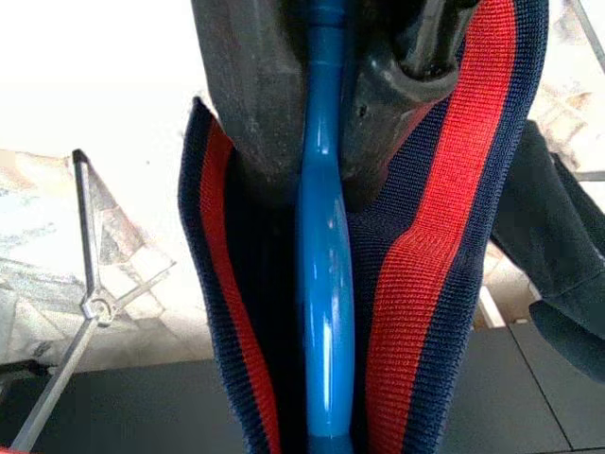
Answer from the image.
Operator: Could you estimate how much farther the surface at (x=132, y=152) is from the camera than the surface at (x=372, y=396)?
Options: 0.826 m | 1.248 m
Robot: 0.826 m
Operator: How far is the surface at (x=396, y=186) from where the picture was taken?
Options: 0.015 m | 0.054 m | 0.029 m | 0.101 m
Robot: 0.101 m
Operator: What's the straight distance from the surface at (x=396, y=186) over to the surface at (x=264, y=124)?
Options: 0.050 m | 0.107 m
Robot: 0.050 m
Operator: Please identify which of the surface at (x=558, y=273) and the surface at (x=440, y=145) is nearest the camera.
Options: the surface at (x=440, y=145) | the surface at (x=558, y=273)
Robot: the surface at (x=440, y=145)
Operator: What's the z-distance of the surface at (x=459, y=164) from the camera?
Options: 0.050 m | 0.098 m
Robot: 0.098 m
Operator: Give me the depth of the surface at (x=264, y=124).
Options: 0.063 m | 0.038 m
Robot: 0.063 m
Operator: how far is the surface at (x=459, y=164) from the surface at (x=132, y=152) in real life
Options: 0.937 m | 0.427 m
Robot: 0.937 m
